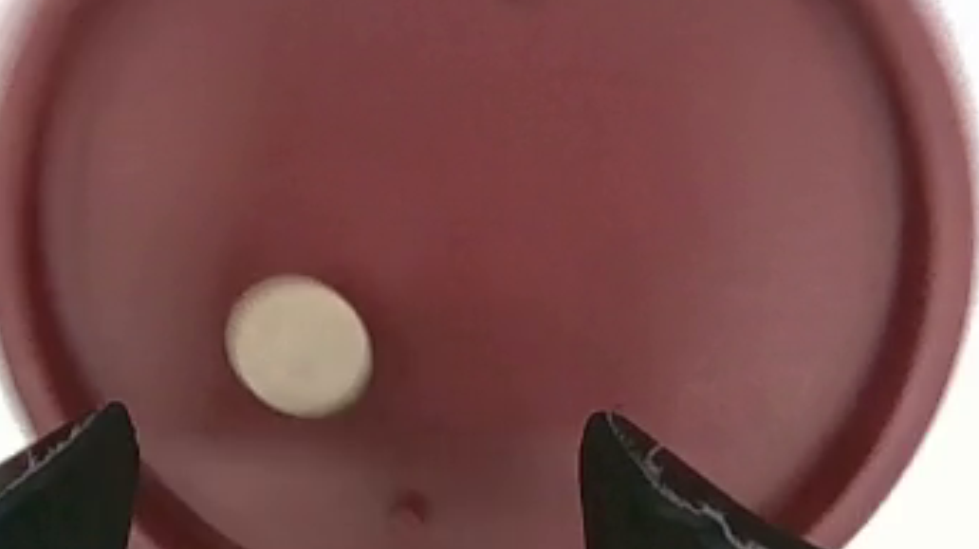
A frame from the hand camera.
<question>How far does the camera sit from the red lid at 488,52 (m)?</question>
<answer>Roughly 0.160 metres</answer>
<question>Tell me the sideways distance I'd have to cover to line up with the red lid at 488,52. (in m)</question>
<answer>0.018 metres right</answer>
